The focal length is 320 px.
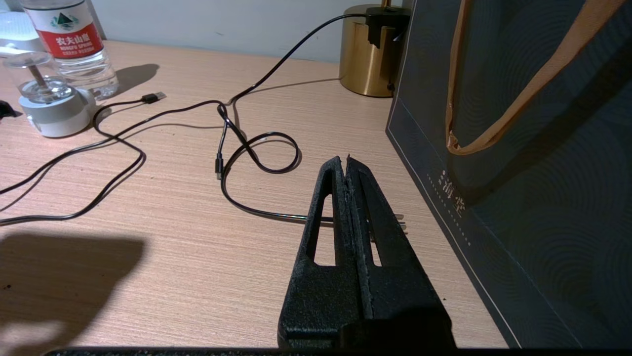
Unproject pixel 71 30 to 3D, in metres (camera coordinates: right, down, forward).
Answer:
(-0.303, -0.183, 0.392)

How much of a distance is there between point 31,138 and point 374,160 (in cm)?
41.9

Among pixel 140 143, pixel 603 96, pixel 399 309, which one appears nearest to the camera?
pixel 399 309

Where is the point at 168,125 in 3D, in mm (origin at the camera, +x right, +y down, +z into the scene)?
(-193, -68, 414)

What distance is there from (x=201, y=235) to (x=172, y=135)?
0.171m

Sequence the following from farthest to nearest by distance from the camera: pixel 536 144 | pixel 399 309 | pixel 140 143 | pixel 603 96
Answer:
pixel 140 143 > pixel 536 144 > pixel 603 96 > pixel 399 309

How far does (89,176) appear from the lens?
13.45 inches

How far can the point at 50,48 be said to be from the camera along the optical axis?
15.81 inches

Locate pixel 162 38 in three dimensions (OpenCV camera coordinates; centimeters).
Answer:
(-31.4, -28.4, 64.6)

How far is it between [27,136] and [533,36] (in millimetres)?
527

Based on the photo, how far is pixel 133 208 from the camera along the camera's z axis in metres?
0.310

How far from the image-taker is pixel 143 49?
59.2 cm

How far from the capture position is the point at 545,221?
0.188 m

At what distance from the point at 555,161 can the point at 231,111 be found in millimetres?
374

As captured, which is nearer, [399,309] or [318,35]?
[399,309]

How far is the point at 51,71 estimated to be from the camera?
14.47 inches

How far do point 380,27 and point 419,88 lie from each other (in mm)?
178

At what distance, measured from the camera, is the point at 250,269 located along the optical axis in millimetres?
266

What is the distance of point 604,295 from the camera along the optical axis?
15.9 centimetres

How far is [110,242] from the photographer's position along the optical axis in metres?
0.281

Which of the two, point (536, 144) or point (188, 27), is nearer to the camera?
point (536, 144)

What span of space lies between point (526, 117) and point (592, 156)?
4.6 centimetres

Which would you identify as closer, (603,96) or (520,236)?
(603,96)
